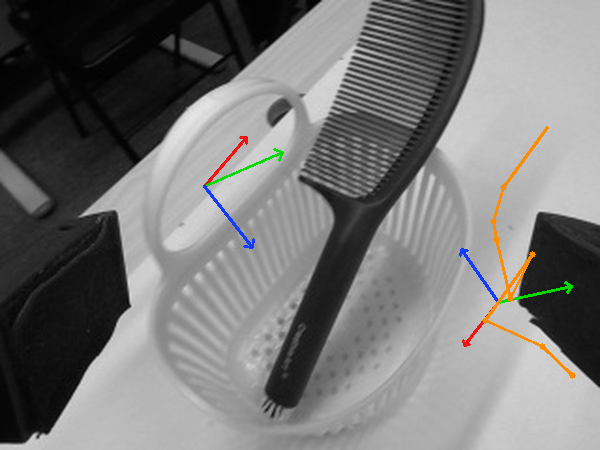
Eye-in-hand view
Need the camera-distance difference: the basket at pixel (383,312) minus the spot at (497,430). Close to 36 millimetres.
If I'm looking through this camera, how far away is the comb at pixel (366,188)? It's roughly 181 millimetres from the lens.
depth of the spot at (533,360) That's 210 millimetres.
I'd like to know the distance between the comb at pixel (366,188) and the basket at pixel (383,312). I'd say 85 millimetres.
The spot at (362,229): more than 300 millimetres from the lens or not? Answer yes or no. No
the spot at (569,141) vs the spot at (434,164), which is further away Looks like the spot at (569,141).
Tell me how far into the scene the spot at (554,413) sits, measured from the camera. It's roughly 196 millimetres from the lens.
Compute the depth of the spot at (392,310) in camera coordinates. That's 231 millimetres.
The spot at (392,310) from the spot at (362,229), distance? My estimate is 75 millimetres.
